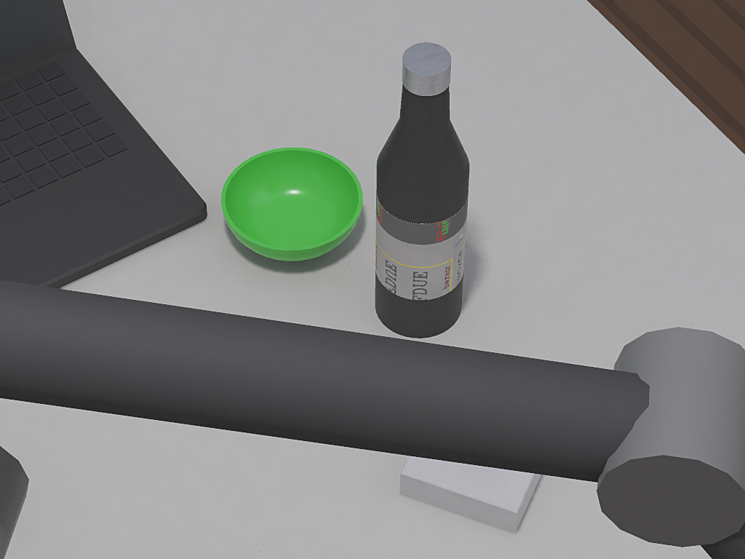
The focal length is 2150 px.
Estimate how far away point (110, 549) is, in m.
1.350
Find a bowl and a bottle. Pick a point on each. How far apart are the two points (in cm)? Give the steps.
Bowl: pixel (292, 203), depth ≈ 154.2 cm
Bottle: pixel (421, 204), depth ≈ 136.5 cm
Difference in the image plane ≈ 8.9 cm
Depth difference = 154.2 − 136.5 = 17.7 cm
Distance = √(difference in the image plane² + depth difference²) = √(8.9² + 17.7²) = 19.8 cm
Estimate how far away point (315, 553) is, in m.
1.349
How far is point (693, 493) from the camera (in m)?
1.020
